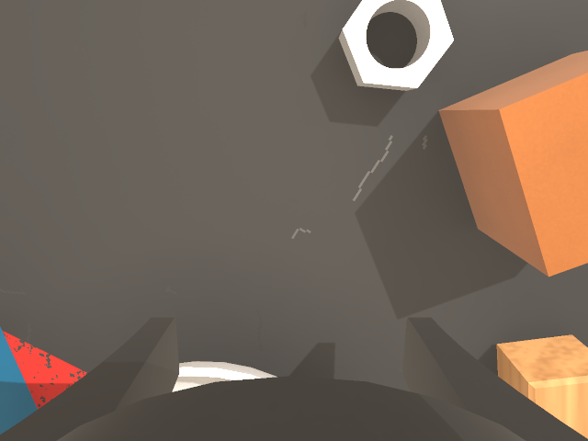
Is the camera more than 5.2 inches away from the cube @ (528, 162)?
nope
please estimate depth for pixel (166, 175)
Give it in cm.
That's 13.4 centimetres.
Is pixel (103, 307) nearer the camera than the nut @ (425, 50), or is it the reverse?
It's the nut @ (425, 50).
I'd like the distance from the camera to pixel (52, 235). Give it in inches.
The depth is 5.5 inches.
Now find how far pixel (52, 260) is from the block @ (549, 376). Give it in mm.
Best guess: 166 millimetres.
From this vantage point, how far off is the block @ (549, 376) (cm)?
Roughly 12.4 centimetres.
